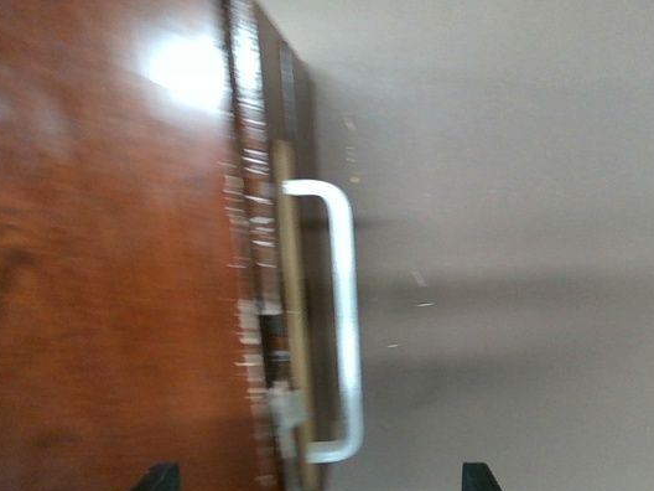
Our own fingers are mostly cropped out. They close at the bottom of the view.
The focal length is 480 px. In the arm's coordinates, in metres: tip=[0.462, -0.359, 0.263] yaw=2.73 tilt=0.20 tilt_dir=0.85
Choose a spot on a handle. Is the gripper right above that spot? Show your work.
Handle: pixel (325, 451)
Where the gripper would land: (345, 349)
Offset right in the image: about -0.012 m
Offset up in the image: about -0.060 m
Image right, in the arm's axes = (cos(yaw), sin(yaw)) = (cos(2.73), sin(2.73)) = (-0.916, 0.400)
Image up, in the arm's axes = (-sin(yaw), cos(yaw)) = (-0.400, -0.916)
Move = offset right * image right + offset up * image up = -0.012 * (-0.916, 0.400) + (-0.060) * (-0.400, -0.916) = (0.035, 0.050) m
Goal = tip + move = (0.462, -0.359) + (0.035, 0.050) = (0.497, -0.309) m
Length of the move = sqrt(0.035^2 + 0.050^2) = 0.061 m
Lined up (within 0.02 m)? 0.061 >= 0.02, so no
